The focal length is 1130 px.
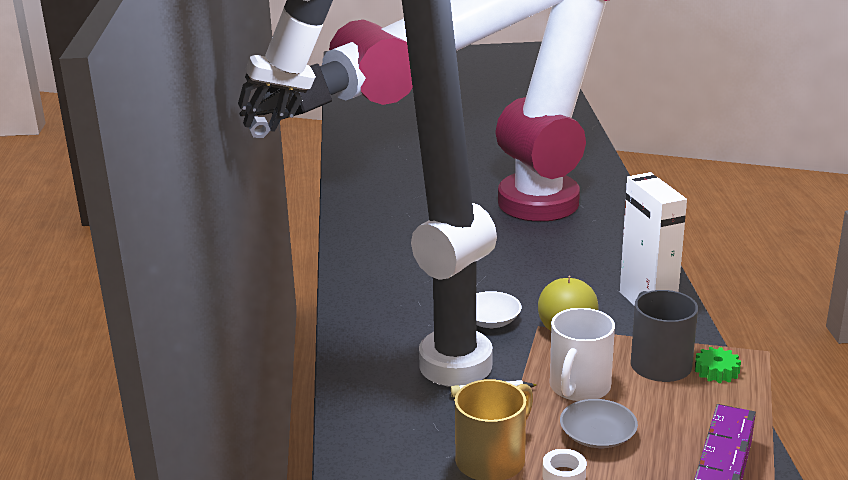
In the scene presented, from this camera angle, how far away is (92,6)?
3128 mm

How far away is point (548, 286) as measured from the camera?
4.935ft

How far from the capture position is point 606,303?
1590 mm

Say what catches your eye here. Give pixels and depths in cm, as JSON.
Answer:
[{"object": "box", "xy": [651, 236], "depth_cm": 149.8}]

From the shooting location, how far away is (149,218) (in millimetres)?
1008

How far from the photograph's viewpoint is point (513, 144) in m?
1.80

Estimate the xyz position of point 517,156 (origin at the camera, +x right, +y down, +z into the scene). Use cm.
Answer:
(15.0, -13.4, 180.8)

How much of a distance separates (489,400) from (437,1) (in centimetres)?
45.5

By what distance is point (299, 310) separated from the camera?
9.725 ft

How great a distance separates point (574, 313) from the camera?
4.632 ft

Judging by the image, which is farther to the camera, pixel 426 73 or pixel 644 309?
pixel 644 309

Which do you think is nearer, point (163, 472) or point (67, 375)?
point (163, 472)

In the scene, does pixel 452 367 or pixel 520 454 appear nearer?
pixel 520 454

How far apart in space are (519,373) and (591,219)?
1.509 ft

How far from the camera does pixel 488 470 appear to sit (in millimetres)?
1248

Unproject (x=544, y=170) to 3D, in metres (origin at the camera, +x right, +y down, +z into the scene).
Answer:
(0.191, -0.110, 1.783)

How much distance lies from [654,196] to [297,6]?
20.58 inches

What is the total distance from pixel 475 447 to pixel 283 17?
23.78 inches
